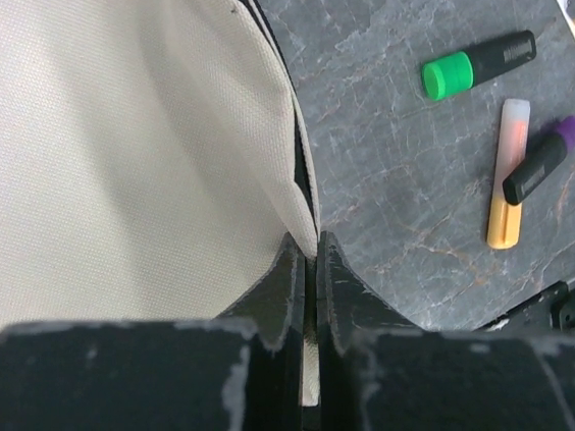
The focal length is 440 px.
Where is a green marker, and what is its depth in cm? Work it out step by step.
Pixel: (454, 73)
Edge pixels: (473, 46), (486, 81)
Apparent size = sqrt((486 - 473)^2 + (81 - 46)^2) = 37 px
True size ≈ 2.7 cm
Distance from the camera = focal length * true size / apparent size = 440 * 2.7 / 37 = 32.1 cm
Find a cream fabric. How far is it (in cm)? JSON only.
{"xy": [91, 197], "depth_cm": 17.2}
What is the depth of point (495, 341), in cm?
3.3
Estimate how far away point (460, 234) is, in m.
0.345
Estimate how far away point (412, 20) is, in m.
0.300
